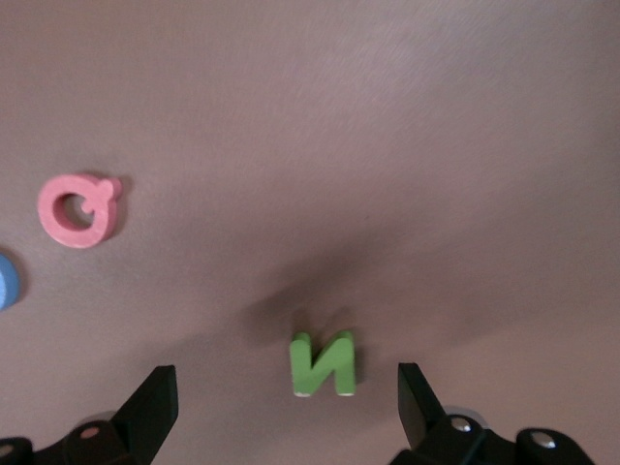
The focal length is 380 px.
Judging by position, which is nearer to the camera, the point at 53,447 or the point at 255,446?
the point at 53,447

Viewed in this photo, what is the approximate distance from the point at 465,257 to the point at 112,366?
18.0 centimetres

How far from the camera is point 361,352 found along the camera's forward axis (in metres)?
0.180

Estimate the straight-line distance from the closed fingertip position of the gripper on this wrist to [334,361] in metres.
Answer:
0.023

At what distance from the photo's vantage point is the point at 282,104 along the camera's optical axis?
15.6cm

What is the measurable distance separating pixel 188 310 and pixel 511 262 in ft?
0.495

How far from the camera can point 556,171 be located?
15.8cm

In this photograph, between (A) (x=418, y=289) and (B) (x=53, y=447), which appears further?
(A) (x=418, y=289)

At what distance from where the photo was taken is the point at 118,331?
18.3 cm

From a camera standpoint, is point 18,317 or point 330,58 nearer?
point 330,58

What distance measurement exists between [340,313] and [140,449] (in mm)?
95

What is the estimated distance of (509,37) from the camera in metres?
0.147

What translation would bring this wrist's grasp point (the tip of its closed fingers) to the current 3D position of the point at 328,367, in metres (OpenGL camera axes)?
(0.019, -0.003, -0.011)

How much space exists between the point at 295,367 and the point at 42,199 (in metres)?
0.136

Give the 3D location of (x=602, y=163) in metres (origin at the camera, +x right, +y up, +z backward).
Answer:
(0.122, 0.030, -0.157)

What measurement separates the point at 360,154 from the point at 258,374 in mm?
117

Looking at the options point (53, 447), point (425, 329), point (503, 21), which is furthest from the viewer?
point (425, 329)

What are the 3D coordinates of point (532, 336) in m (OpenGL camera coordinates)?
(0.103, -0.048, -0.175)

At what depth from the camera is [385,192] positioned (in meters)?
0.163

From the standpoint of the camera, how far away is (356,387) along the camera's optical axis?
0.185 m

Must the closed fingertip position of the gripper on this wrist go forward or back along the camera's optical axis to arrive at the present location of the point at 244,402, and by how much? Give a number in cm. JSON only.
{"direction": "forward", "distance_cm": 2.5}

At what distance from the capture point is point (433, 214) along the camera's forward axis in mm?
164

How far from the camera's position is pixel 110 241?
0.173 m

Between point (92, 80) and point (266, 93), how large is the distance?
0.244 feet

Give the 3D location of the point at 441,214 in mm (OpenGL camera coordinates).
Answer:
(56, 9, -164)

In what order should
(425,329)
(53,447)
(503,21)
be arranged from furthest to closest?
(425,329) → (503,21) → (53,447)

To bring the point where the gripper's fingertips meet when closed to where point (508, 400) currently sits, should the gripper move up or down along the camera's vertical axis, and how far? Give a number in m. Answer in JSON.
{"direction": "down", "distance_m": 0.022}
